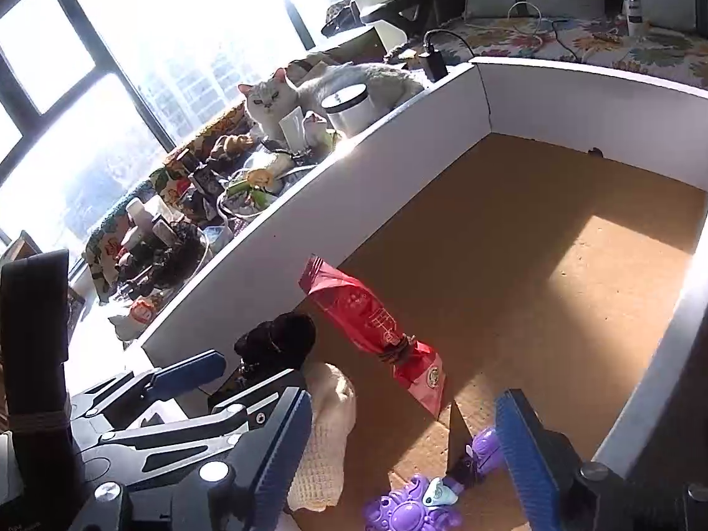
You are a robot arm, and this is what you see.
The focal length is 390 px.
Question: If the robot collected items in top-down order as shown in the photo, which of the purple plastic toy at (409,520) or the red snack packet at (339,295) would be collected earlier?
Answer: The red snack packet

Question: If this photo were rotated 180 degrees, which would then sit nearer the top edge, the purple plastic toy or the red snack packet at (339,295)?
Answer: The purple plastic toy

